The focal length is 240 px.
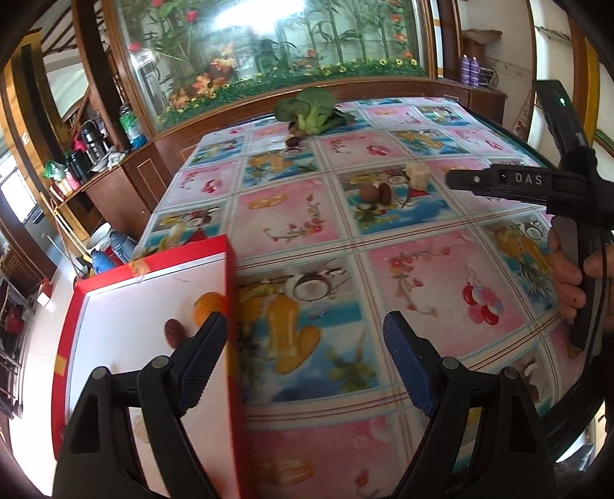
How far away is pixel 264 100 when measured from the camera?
1016 mm

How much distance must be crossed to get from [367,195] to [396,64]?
134.0 centimetres

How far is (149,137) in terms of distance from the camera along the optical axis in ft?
3.37

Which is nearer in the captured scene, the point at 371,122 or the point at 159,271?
the point at 159,271

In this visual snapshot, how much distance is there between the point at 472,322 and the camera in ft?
0.48

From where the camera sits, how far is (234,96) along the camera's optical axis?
1022mm

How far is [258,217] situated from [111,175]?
1.32 m

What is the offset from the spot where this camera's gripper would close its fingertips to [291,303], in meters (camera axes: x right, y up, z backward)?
(-0.010, -0.007, -0.063)

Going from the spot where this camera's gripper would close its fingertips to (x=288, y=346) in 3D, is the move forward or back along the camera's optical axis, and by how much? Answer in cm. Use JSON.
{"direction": "forward", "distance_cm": 3.8}

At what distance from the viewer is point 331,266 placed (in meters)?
0.21

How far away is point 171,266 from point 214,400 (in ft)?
0.49

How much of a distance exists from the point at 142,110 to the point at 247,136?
1.02m

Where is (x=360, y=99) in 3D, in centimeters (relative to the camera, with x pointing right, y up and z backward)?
(30.6, 84.3, -107.3)

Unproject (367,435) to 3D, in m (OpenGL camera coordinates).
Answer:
(0.039, -0.114, -0.111)

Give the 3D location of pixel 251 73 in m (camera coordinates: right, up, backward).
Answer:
(-0.286, 0.961, -0.971)

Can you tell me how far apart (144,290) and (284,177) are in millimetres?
240

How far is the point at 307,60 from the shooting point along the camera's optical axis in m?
0.96

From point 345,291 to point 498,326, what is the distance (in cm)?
13.8

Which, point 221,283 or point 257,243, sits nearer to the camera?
point 221,283

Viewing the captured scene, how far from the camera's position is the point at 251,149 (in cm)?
43.8

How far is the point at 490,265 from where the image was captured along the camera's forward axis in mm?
175

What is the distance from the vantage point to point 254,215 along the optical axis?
0.934 ft

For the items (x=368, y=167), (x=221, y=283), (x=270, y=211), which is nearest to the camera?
(x=221, y=283)

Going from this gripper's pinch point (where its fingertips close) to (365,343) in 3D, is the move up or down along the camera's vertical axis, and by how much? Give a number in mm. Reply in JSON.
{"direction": "down", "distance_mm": 30}

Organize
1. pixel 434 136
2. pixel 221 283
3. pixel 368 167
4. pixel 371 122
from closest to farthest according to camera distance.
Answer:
1. pixel 221 283
2. pixel 368 167
3. pixel 434 136
4. pixel 371 122

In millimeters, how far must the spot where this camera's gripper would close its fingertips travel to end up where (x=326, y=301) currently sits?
61

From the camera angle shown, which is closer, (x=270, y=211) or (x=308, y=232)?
(x=308, y=232)
